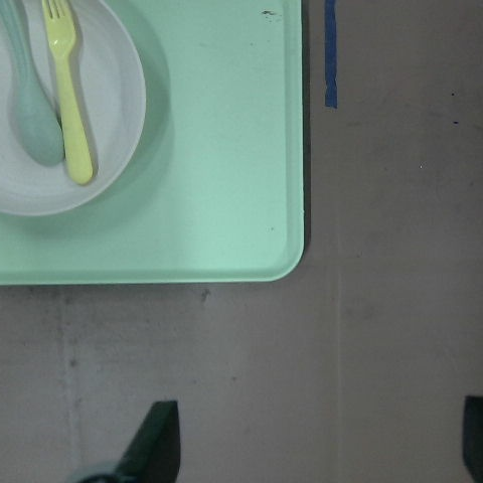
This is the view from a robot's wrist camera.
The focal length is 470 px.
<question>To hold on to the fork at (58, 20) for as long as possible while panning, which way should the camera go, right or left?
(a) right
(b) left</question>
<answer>b</answer>
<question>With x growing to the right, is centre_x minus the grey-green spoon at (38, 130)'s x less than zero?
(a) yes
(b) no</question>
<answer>b</answer>
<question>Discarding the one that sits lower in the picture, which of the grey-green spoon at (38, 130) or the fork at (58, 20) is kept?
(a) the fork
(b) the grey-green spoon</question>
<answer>a</answer>
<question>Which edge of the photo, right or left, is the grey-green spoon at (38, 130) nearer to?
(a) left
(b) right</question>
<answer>a</answer>
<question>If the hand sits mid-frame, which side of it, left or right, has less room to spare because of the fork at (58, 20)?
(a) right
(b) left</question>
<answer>b</answer>
